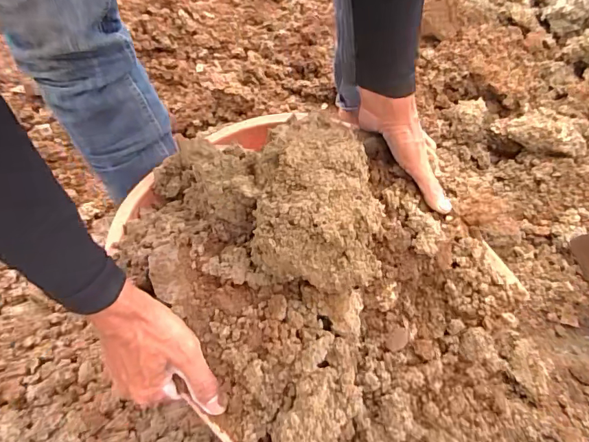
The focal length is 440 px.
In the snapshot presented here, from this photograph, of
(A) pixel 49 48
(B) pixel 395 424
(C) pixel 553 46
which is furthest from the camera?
(C) pixel 553 46

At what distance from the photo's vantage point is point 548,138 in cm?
69.7

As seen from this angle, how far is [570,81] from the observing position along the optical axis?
0.83 m

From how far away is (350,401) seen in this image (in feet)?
1.29

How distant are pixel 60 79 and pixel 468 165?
2.104 ft

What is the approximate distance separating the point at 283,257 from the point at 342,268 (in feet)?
0.17

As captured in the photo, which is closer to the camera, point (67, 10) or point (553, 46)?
point (67, 10)

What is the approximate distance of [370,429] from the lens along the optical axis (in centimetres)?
41.3

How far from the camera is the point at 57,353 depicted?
664mm

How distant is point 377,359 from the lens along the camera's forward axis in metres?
0.44

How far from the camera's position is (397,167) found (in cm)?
49.4

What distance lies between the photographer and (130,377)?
1.330 ft

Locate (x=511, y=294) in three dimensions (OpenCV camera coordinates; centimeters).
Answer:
(23.6, 7.9, 45.4)

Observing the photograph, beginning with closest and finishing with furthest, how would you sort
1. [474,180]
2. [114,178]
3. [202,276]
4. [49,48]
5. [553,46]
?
1. [202,276]
2. [49,48]
3. [114,178]
4. [474,180]
5. [553,46]

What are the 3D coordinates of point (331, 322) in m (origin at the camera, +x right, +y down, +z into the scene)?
(0.037, 0.098, 0.425)

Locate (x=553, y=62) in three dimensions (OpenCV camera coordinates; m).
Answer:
(0.540, -0.331, 0.852)

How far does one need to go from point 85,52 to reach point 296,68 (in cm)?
50.6

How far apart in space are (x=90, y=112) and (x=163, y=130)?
91mm

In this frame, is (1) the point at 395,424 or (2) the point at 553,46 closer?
(1) the point at 395,424

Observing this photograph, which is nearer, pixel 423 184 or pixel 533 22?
pixel 423 184

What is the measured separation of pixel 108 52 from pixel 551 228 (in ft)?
2.29

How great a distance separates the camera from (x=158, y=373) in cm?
40.6

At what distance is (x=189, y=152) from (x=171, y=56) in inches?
22.05
